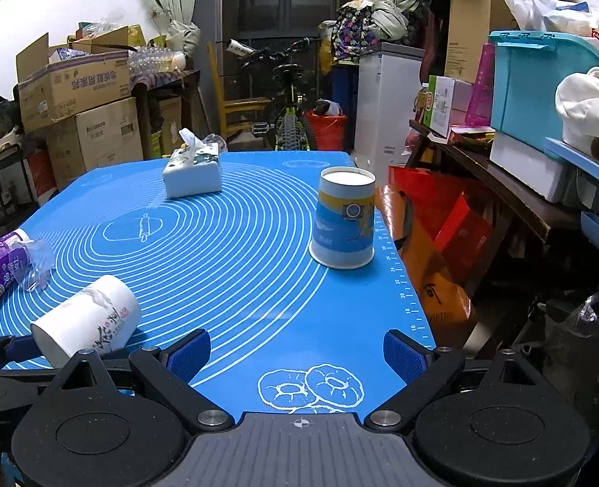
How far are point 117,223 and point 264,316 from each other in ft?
0.940

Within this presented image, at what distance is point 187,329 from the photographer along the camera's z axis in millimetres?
213

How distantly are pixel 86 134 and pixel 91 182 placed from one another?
20.44 inches

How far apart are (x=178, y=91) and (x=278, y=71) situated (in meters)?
0.941

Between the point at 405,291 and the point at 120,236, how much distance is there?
0.348 metres

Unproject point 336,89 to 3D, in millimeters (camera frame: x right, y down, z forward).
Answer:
(292, -1232, 2096)

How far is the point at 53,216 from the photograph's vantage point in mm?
407

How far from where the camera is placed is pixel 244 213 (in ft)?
1.234

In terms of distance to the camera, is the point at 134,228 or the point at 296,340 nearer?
the point at 296,340

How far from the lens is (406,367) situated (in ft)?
0.344

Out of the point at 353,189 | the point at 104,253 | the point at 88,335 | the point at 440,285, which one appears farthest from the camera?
the point at 440,285

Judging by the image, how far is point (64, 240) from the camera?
0.332 metres

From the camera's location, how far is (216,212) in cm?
37.8

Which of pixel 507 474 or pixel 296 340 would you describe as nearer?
pixel 507 474

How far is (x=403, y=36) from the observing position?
1486 mm

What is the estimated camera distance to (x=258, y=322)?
22.2cm

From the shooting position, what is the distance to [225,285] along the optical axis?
10.18 inches

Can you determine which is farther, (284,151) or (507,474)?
(284,151)

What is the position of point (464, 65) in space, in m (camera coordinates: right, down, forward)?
(0.540, -0.605, 0.728)

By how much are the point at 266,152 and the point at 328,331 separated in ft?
1.604

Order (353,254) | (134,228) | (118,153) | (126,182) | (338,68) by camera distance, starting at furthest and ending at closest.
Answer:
(338,68) > (118,153) > (126,182) > (134,228) > (353,254)

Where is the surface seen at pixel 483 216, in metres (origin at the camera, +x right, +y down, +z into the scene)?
(0.551, -0.092, 0.756)

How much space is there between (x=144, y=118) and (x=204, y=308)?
132.3cm
